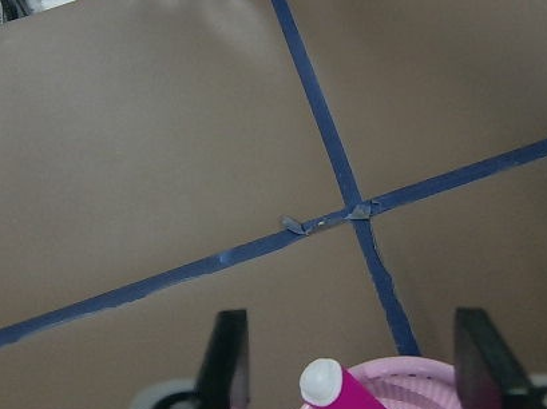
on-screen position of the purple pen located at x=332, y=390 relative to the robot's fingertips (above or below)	below
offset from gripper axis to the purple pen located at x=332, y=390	0.1 inches left, then 1.2 inches down
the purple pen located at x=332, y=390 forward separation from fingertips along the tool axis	1.1 inches
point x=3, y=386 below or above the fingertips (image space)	below
